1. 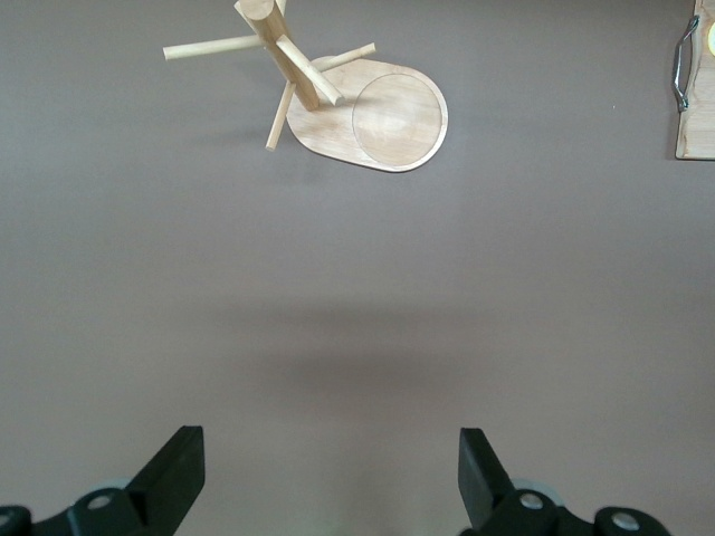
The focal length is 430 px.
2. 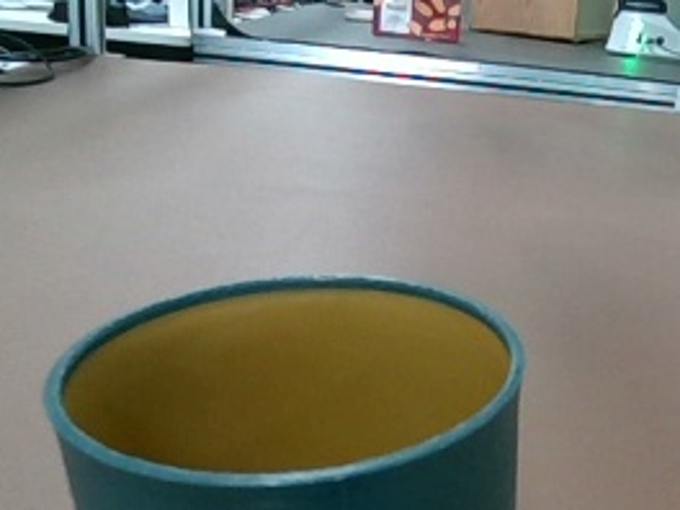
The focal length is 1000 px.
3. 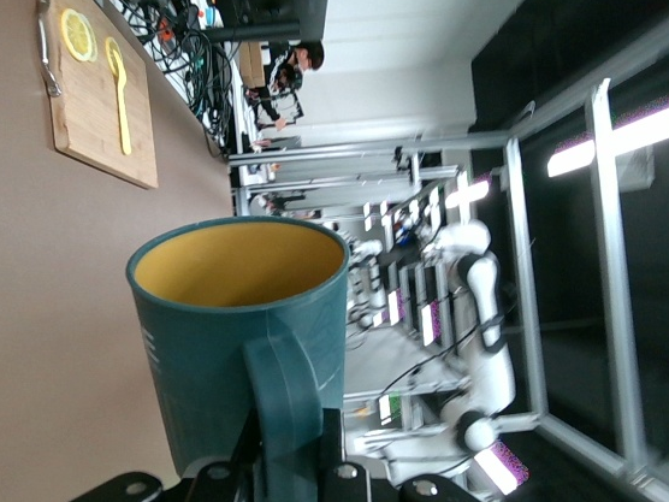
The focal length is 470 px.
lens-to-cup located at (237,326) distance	0.137 m.
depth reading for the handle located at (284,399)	0.128 m.
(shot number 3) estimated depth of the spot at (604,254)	1.365 m.
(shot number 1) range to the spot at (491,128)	0.581 m.
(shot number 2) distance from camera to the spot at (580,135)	1.151 m.
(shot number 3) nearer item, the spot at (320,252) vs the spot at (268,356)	The spot at (268,356).
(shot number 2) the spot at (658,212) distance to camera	0.778 m.
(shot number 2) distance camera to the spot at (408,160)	0.925 m.
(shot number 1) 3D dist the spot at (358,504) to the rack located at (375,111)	0.580 m.
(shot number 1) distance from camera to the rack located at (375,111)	0.572 m.
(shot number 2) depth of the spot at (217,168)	0.824 m.
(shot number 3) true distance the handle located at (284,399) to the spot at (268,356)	0.013 m.
